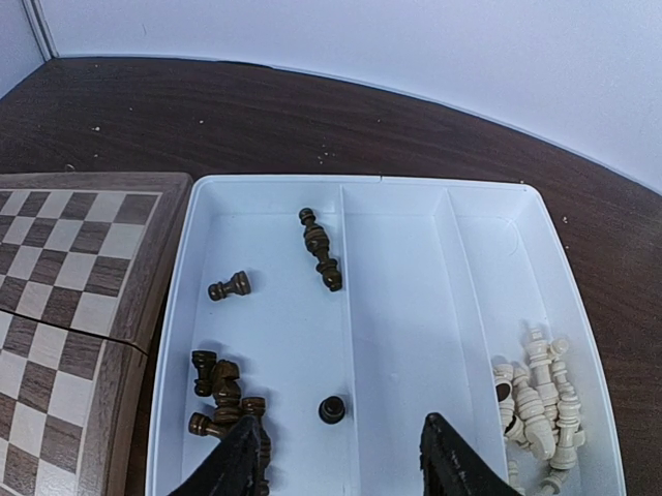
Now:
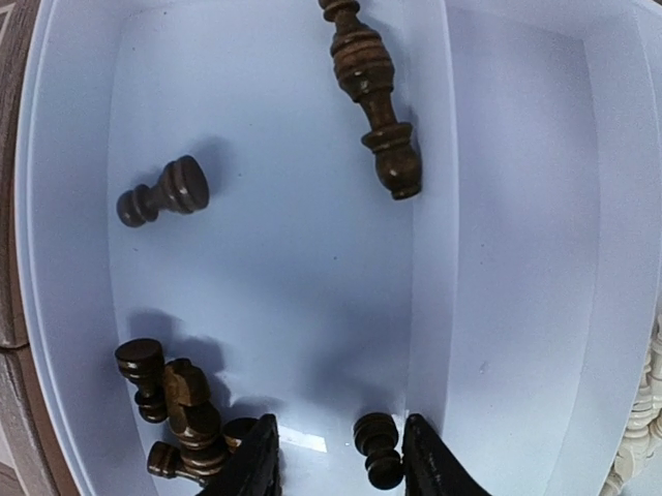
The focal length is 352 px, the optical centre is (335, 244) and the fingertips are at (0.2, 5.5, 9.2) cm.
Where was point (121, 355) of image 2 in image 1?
[195, 354]
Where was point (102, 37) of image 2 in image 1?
[207, 222]
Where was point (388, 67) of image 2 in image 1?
[325, 239]
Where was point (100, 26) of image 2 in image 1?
[207, 216]
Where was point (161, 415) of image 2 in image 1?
[207, 390]
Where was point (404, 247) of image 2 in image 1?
[338, 314]
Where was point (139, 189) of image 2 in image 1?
[220, 283]
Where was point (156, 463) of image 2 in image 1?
[195, 420]
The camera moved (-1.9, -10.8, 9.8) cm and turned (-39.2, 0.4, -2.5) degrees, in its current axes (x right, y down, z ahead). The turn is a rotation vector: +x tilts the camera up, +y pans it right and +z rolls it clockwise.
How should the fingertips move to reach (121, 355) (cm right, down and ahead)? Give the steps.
Match in image 1: (195, 354)
Lens distortion: large, but it mostly cancels out here
Corrected for the turn = (195, 354) rotated by (39.2, -0.4, 2.5) degrees = (188, 96)
Shift in y = 96 − 355 = -259 px
Pixels from centre = 96 − 244 = -148 px
Depth = (focal length × move down − pixels from centre × move ahead) ÷ shift = (352 × (-10.8) − (-148) × 9.8) ÷ (-259) = (-3801.6 − (-1450.4)) ÷ (-259) = -2351.2 ÷ (-259) = 9.1 cm
Right of the camera ≈ -6.6 cm
Down from the camera ≈ 3.4 cm
From the fingertips = (right, down, depth) − fingertips = (-6.6, 3.4, 9.1) − (0.2, 5.5, 9.2) = (-6.8, -2.1, -0.1) cm
If I closed now, would that point be between the fingertips? no
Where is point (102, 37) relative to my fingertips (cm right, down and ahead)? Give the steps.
Match in image 1: (207, 222)
Lens distortion: too large to triangulate
Depth by eye ≈ 8.1 cm
Right of the camera ≈ -7.4 cm
Down from the camera ≈ -6.6 cm
From the fingertips = (right, down, depth) − fingertips = (-7.4, -6.6, 8.1) − (0.2, 5.5, 9.2) = (-7.6, -12.1, -1.1) cm
If I closed now, would that point be between the fingertips? no
